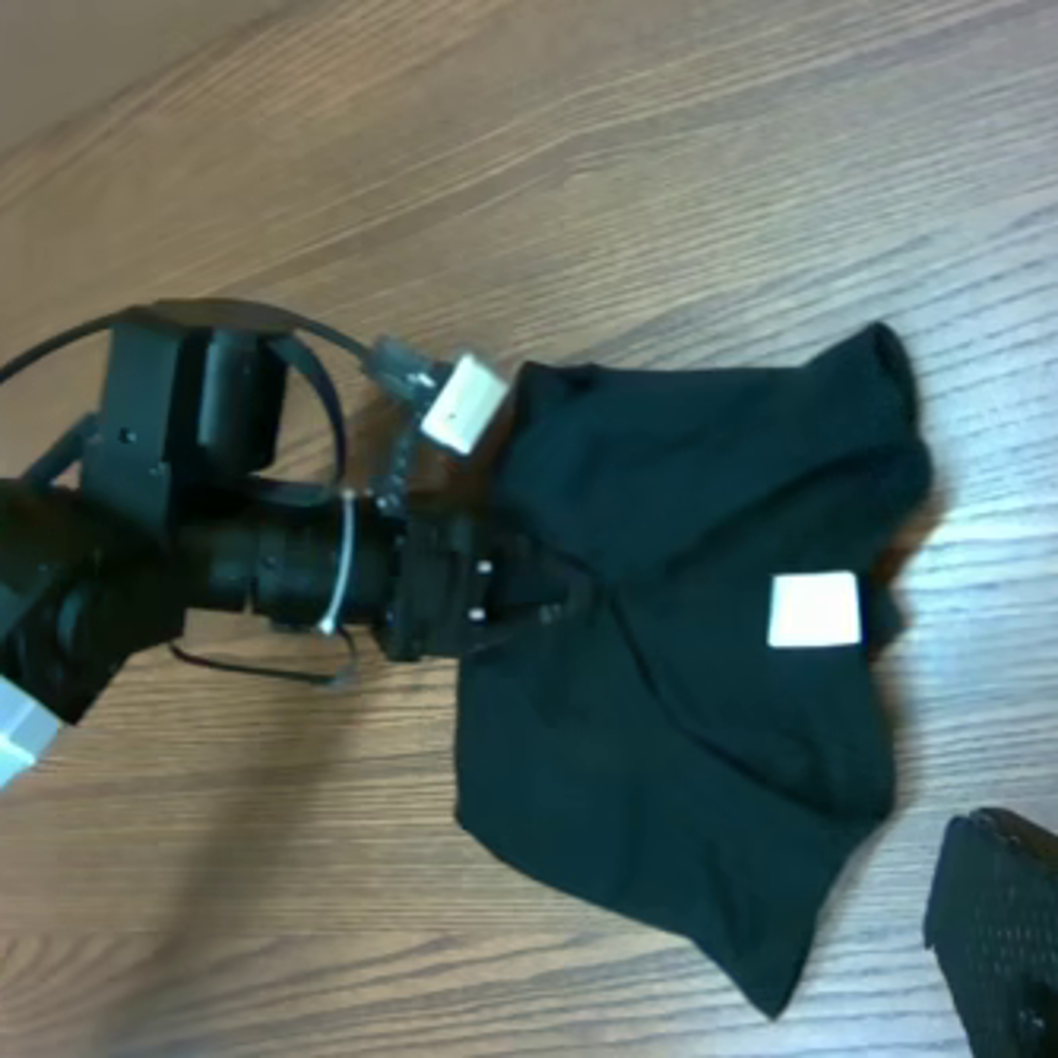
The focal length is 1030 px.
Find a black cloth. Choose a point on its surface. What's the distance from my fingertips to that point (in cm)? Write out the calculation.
Where the fingertips would meet: at (450, 860), depth: about 9.5 cm
Black cloth: at (669, 745), depth: about 45.9 cm
Forward = object depth - fingertip depth = 45.9 - 9.5 = 36.4 cm
Right of the fingertips: about 9.7 cm
Down from the fingertips: about 8.3 cm
Straight-line distance = sqrt(forward^2 + right^2 + down^2) = sqrt(36.4^2 + 9.7^2 + 8.3^2) = 38.6 cm
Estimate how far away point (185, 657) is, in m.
0.596
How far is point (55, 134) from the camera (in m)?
0.715
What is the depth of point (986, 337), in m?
0.424
